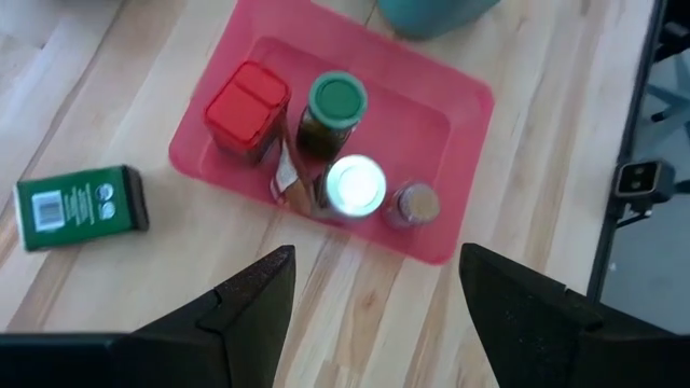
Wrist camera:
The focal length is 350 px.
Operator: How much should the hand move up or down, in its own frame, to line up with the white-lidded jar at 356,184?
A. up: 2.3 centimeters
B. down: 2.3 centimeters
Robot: B.
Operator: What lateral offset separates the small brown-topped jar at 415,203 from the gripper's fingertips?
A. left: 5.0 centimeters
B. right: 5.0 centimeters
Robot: B.
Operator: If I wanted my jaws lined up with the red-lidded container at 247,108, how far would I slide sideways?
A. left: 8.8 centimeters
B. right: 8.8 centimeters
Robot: A.
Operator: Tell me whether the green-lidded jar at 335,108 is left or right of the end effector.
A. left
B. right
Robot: A.
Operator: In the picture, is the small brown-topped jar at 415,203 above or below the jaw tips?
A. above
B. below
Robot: A.
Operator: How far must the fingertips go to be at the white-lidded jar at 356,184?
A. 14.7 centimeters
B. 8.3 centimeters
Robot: A.
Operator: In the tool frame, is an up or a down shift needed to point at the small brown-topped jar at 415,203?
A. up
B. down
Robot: B.
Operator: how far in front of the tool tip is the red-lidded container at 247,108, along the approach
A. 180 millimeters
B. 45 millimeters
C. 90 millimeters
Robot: A.
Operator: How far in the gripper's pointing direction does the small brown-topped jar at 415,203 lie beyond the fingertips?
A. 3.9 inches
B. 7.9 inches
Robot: B.
